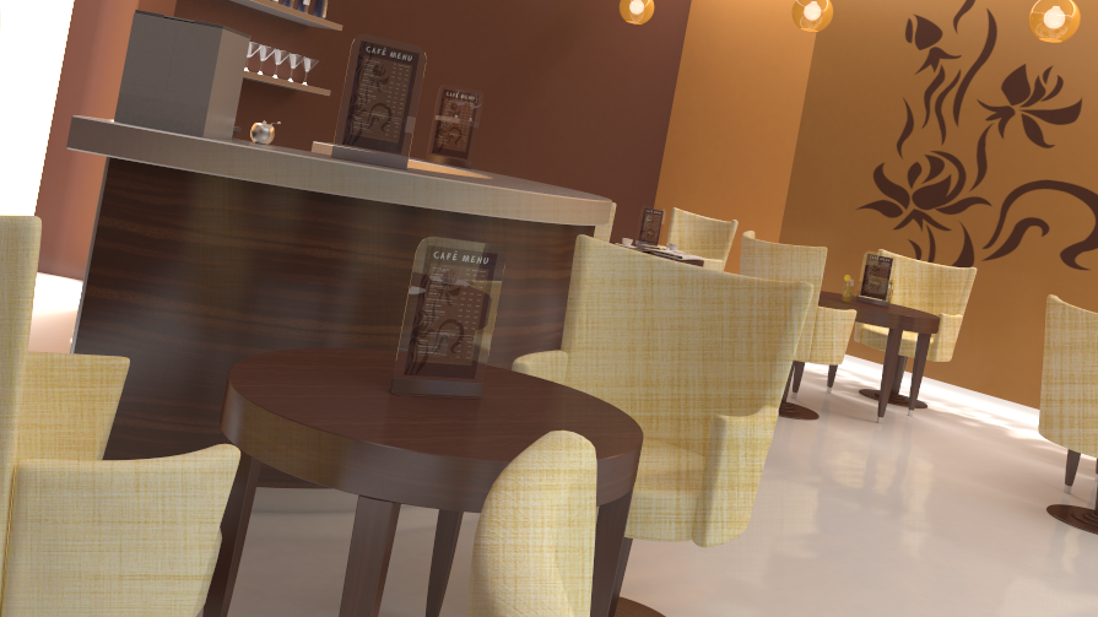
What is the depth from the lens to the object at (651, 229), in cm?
837.6
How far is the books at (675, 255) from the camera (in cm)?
814.9
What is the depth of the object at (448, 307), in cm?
232.8
